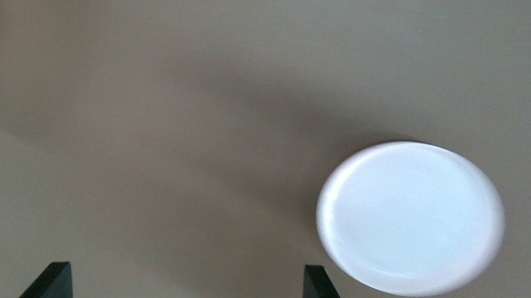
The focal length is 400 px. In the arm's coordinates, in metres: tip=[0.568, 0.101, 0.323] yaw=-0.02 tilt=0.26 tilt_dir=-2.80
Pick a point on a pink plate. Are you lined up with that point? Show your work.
Pink plate: pixel (409, 217)
Spot straight below the gripper: (271, 125)
Gap right in the picture: about 0.163 m
Gap up in the picture: about -0.102 m
Picture right, in the arm's axes = (cos(yaw), sin(yaw)) = (cos(-0.02), sin(-0.02)) = (1.000, -0.020)
Picture up, in the arm's axes = (-sin(yaw), cos(yaw)) = (0.020, 1.000)
Move = gap right * picture right + gap up * picture up = 0.163 * (1.000, -0.020) + (-0.102) * (0.020, 1.000) = (0.161, -0.105) m
New position = tip + move = (0.568, 0.101) + (0.161, -0.105) = (0.729, -0.004) m
Length of the move = sqrt(0.161^2 + (-0.105)^2) = 0.192 m
Lined up (within 0.02 m)? 0.192 >= 0.02, so no
